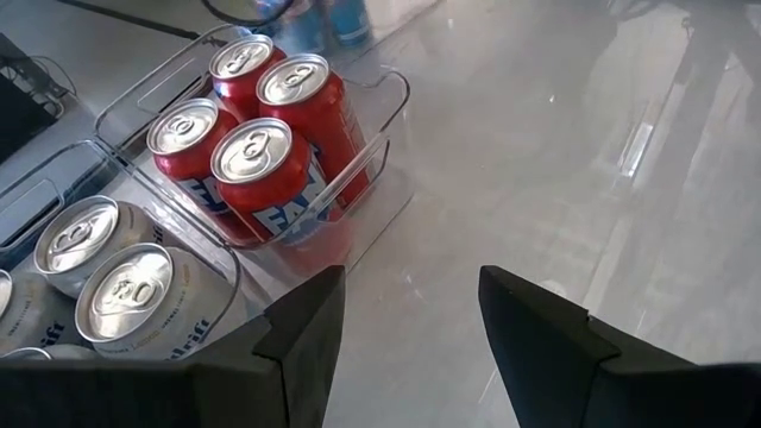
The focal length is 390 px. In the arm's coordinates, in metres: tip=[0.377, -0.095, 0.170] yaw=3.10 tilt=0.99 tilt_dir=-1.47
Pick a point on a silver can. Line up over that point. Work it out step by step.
Silver can: at (155, 299)
Going straight down, the gripper lands at: (456, 404)
Gap right in the picture ≈ -0.141 m
Gap up in the picture ≈ 0.032 m
Picture right, in the arm's axes = (cos(yaw), sin(yaw)) = (cos(3.10), sin(3.10)) = (-0.999, 0.042)
Picture up, in the arm's axes = (-sin(yaw), cos(yaw)) = (-0.042, -0.999)
Move = gap right × picture right + gap up × picture up = -0.141 × (-0.999, 0.042) + 0.032 × (-0.042, -0.999) = (0.140, -0.038) m
Goal = tip + move = (0.377, -0.095) + (0.140, -0.038) = (0.517, -0.133) m
Distance to move = √(0.140² + (-0.038)²) = 0.145 m
Lined up before the move (within 0.02 m)? 0.145 ≥ 0.02, so no
